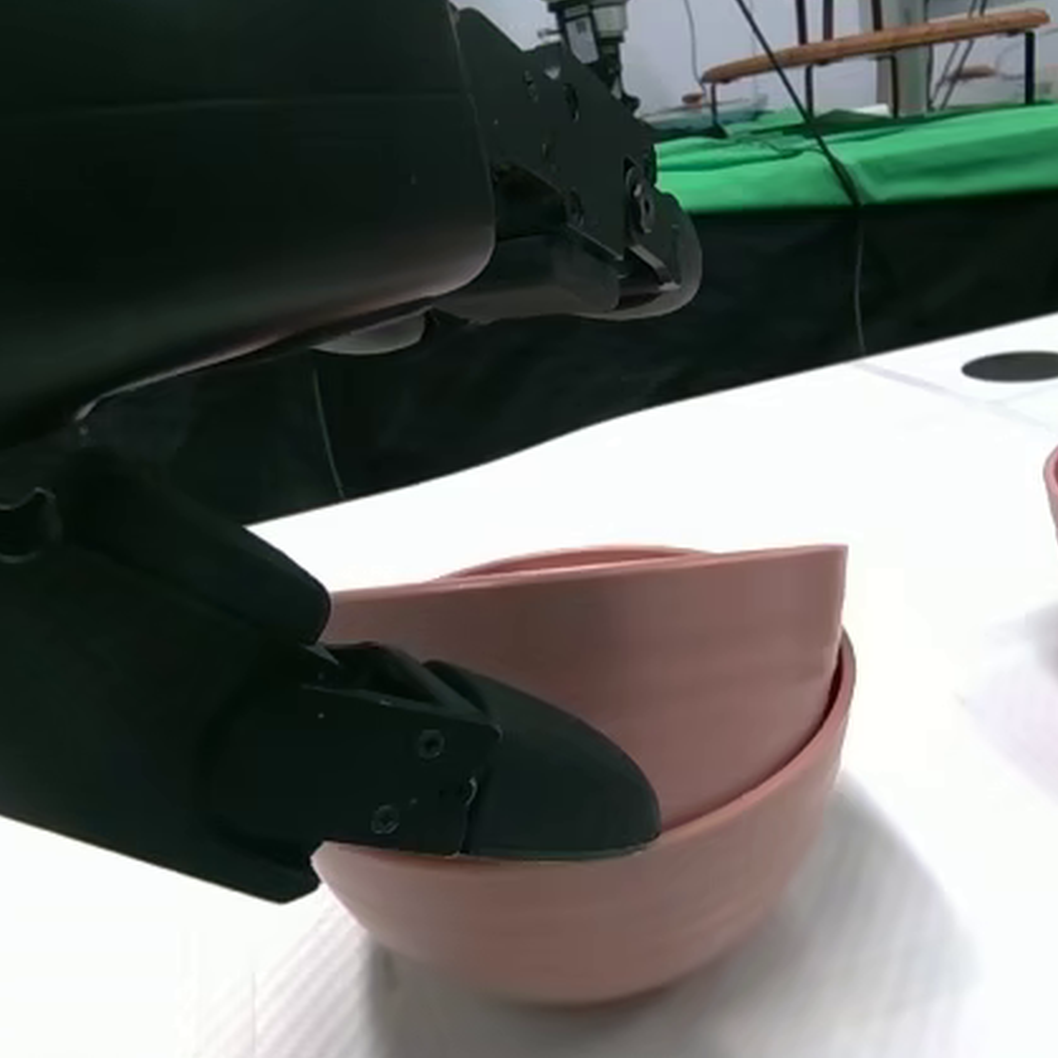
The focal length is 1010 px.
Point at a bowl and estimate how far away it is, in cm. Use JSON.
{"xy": [592, 930], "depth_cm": 16.5}
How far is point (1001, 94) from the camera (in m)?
1.24
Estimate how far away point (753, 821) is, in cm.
16.6
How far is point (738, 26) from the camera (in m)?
1.92
